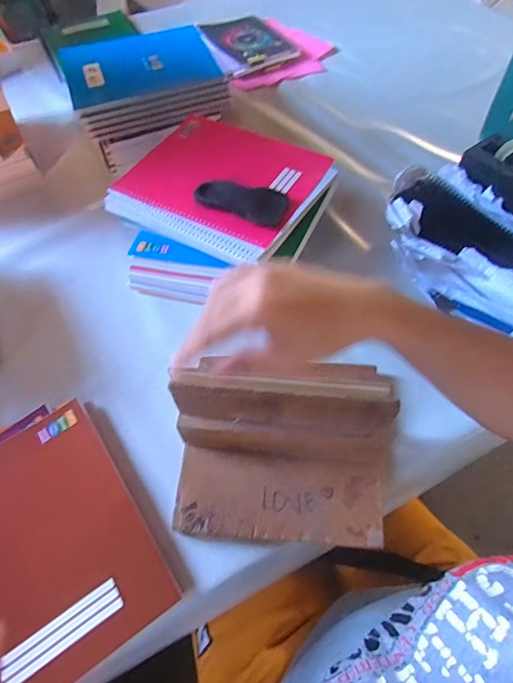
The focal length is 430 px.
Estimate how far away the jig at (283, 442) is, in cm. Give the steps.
Edges: (177, 431), (395, 431)
Real span: about 20.3 cm
Span in pixels = 395 - 177 = 218 px
Distance from the camera = focal length * real span / span in pixels = 430 * 20.3 / 218 = 40.0 cm
